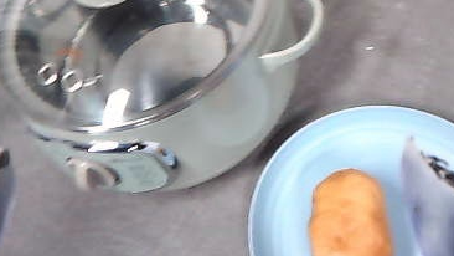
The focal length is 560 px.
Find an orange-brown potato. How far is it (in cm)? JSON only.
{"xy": [349, 229], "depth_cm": 38.4}
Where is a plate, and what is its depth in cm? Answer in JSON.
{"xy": [364, 138], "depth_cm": 46.3}
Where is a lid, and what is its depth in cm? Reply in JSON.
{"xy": [156, 39], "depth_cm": 56.1}
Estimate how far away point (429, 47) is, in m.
0.50
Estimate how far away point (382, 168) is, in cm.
45.2
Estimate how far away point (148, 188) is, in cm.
43.5
